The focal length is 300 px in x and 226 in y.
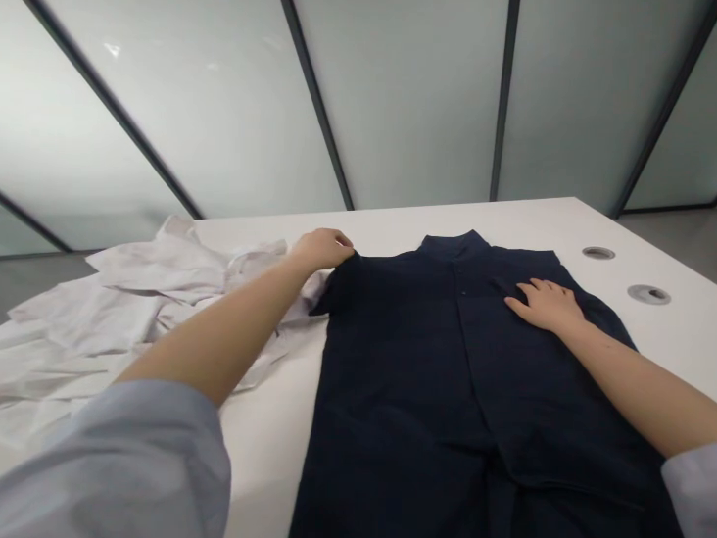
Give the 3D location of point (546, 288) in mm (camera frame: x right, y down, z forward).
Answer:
(318, 44, 462)

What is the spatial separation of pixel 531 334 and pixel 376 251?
0.411 metres

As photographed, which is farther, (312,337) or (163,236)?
(163,236)

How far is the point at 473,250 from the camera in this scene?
0.636 m

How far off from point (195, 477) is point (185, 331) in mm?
130

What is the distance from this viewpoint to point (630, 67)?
4.169 ft

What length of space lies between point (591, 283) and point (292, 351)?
542 millimetres

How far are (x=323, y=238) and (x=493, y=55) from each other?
1.769 metres

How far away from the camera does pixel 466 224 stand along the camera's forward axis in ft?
2.486

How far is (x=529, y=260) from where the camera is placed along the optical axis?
0.569 m

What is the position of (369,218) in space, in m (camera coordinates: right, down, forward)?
(0.036, -0.191, 0.903)

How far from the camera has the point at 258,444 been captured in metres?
0.385

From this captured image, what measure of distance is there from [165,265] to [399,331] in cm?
38.7

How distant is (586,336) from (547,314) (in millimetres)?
70

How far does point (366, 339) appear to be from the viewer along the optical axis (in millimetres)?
480

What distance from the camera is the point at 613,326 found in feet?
1.271

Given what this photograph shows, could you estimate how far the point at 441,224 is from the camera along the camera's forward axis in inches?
30.40

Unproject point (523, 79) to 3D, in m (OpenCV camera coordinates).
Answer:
(0.847, -1.316, 1.440)

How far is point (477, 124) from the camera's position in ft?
5.397
